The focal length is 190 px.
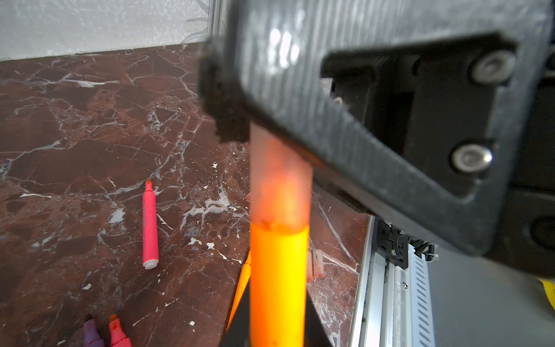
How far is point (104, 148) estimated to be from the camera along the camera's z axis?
30.6 centimetres

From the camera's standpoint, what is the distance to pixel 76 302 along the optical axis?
0.636 feet

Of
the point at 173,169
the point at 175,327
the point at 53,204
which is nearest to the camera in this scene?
the point at 175,327

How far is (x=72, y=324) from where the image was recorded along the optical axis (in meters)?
0.18

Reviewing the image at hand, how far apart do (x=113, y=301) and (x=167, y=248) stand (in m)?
0.07

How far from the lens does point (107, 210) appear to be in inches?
10.04

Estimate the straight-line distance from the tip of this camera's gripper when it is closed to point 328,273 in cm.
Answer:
24.8

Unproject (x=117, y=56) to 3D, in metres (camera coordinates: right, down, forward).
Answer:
(-0.378, -0.258, 0.463)

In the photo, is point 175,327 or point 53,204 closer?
point 175,327

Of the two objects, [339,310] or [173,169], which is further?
[173,169]

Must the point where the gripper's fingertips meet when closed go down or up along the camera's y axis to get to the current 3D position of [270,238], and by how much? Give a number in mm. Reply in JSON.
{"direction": "up", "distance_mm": 37}

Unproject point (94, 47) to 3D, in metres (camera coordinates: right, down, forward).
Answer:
(-0.441, -0.283, 0.471)

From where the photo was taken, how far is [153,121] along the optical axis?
0.38 meters

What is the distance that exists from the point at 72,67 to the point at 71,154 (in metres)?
0.23

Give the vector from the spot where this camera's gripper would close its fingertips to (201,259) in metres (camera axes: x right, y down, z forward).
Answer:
(-0.098, 0.057, 0.163)

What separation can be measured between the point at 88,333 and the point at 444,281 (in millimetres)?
537

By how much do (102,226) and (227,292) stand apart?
173 mm

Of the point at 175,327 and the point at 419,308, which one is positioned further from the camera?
the point at 419,308

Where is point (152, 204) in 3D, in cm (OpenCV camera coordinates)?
(-17.0, 4.1, 26.6)

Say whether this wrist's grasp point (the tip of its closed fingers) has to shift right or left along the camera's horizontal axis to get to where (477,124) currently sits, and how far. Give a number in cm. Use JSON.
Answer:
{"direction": "right", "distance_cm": 5.1}

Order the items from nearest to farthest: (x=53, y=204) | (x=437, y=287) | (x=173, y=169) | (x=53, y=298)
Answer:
(x=53, y=298) → (x=53, y=204) → (x=173, y=169) → (x=437, y=287)

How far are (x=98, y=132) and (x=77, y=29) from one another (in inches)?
11.82

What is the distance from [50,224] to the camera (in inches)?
8.87

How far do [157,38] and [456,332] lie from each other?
0.94 m

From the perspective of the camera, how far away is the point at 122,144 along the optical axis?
0.32 meters

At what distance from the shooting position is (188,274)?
241 millimetres

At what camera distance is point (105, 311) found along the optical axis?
19.7cm
